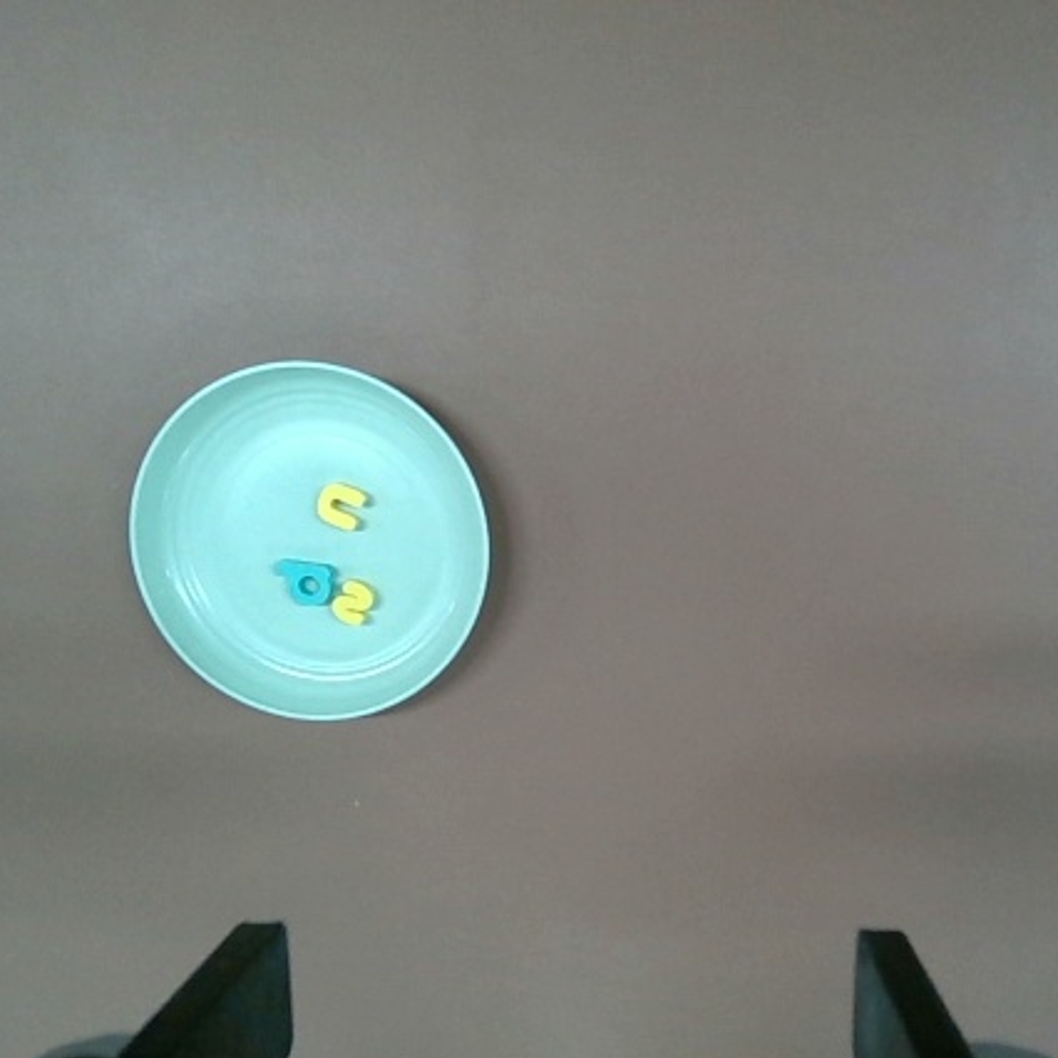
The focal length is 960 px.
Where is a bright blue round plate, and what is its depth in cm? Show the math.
Pixel: (237, 470)
Edge pixels: (130, 541), (488, 541)
Size in the image = 488 - 130 = 358 px
Physical size ≈ 19.8 cm
Depth = focal length × physical size / size in the image = 960 × 19.8 / 358 = 53.1 cm
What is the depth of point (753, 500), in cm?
54.1
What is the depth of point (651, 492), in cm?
54.1
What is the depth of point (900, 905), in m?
0.587
